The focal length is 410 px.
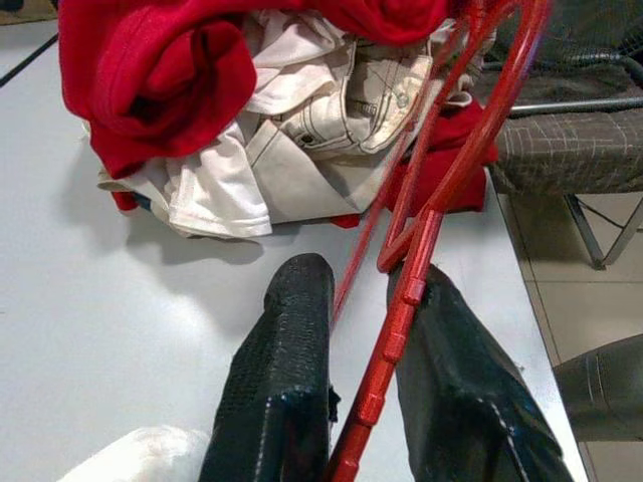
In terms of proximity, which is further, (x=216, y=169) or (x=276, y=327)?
(x=216, y=169)

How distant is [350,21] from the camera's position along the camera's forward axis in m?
0.329

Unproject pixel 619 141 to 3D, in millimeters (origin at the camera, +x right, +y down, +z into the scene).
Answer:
(574, -195, 790)

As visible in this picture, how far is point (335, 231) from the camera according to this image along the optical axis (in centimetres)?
35.6

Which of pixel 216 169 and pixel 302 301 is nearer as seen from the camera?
pixel 302 301

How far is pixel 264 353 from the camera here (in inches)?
2.46

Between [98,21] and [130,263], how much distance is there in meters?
0.191

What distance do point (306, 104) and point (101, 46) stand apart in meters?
0.156

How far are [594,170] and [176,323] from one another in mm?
860

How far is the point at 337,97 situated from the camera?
31.4 cm

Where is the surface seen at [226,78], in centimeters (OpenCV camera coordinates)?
(-7.1, -11.6, 29.2)

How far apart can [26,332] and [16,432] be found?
0.264 ft

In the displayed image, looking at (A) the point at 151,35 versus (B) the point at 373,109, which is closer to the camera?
(A) the point at 151,35

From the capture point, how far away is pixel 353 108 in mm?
372

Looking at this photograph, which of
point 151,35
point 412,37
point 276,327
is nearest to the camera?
point 276,327

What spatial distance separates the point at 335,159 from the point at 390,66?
10.0 centimetres

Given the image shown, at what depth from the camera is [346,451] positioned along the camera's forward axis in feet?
0.220

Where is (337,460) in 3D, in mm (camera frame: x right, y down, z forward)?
(2, 36, 66)

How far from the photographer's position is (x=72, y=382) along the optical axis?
292mm

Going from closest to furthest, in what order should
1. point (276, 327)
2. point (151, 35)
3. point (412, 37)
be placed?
1. point (276, 327)
2. point (151, 35)
3. point (412, 37)

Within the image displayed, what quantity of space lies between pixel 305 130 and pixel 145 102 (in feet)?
0.385

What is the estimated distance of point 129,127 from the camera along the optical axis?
0.287 m

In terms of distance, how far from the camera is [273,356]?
0.201ft
